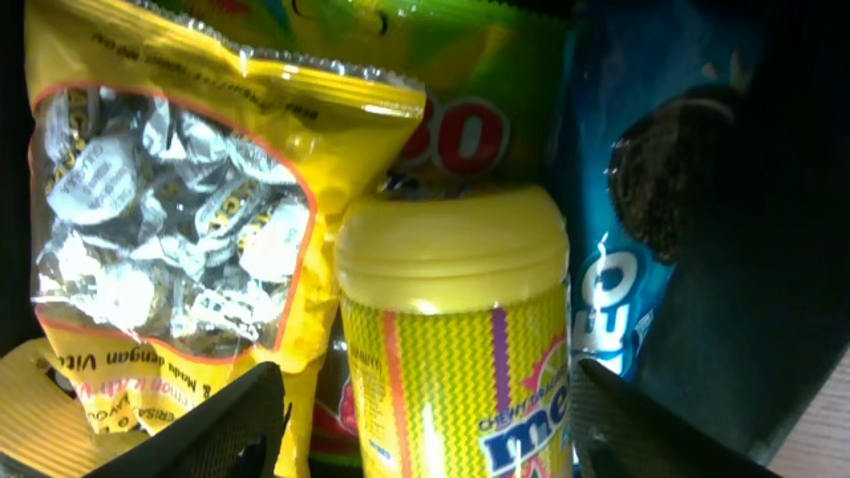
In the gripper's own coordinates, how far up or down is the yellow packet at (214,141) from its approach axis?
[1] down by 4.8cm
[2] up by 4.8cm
[2] up by 4.8cm
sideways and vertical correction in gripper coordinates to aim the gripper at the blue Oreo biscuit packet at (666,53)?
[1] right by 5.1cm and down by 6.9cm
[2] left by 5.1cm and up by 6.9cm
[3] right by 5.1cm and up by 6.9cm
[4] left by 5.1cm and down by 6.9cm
[3] right by 5.1cm and up by 6.9cm
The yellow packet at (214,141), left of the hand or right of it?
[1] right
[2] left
[2] left
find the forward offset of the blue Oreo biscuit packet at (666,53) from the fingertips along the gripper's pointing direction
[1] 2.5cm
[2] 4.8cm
[1] 2.5cm
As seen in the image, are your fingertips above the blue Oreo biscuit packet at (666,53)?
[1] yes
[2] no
[2] no
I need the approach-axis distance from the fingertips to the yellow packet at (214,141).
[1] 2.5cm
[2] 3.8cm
[2] 3.8cm
